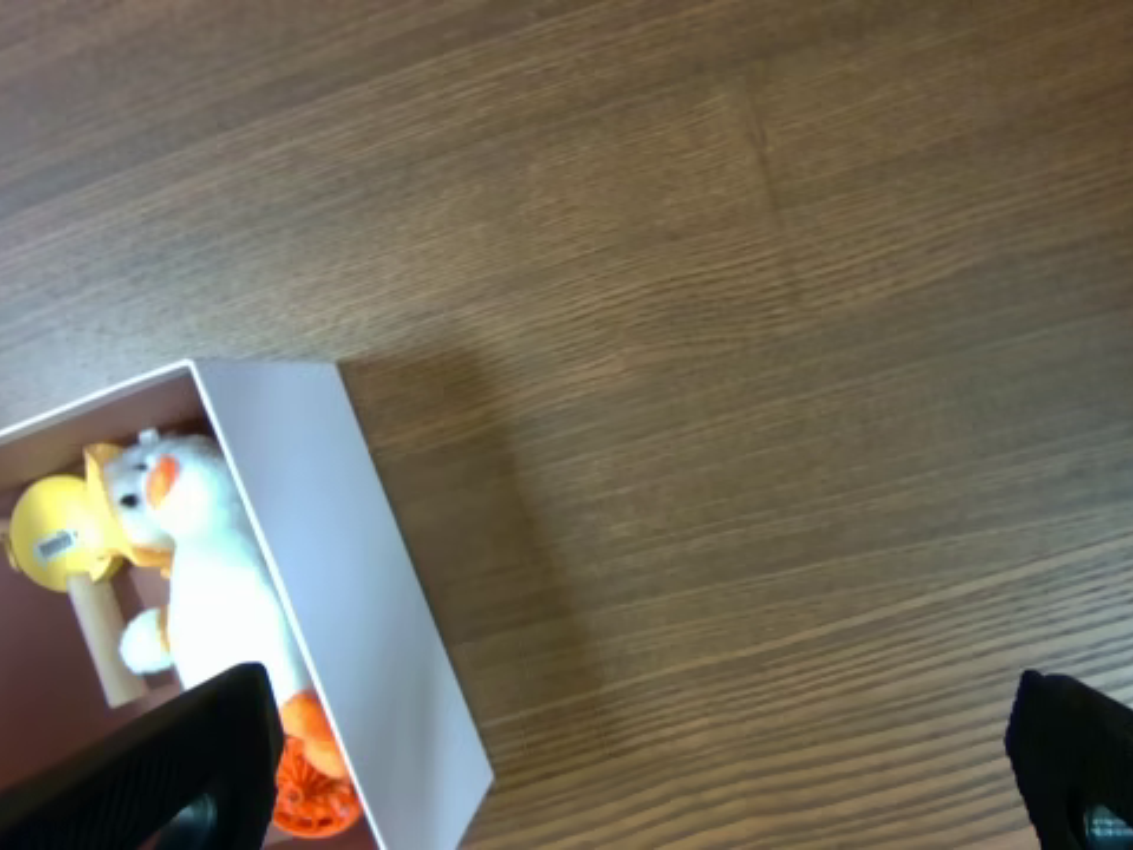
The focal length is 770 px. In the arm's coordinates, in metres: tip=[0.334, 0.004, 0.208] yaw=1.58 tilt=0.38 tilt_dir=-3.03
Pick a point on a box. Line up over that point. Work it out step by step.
Box: pixel (17, 709)
Where the gripper would land: (686, 482)
Error right in the picture ≈ -0.294 m
Error up in the picture ≈ -0.105 m
Picture right, in the arm's axes = (cos(yaw), sin(yaw)) = (cos(1.58), sin(1.58)) = (-0.009, 1.000)
Picture up, in the arm's axes = (-sin(yaw), cos(yaw)) = (-1.000, -0.009)
Move = error right × picture right + error up × picture up = -0.294 × (-0.009, 1.000) + (-0.105) × (-1.000, -0.009) = (0.108, -0.293) m
Goal = tip + move = (0.334, 0.004) + (0.108, -0.293) = (0.442, -0.289) m
Distance to move = √(0.108² + (-0.293)²) = 0.312 m
Lined up before moving (within 0.02 m)? 0.312 ≥ 0.02, so no
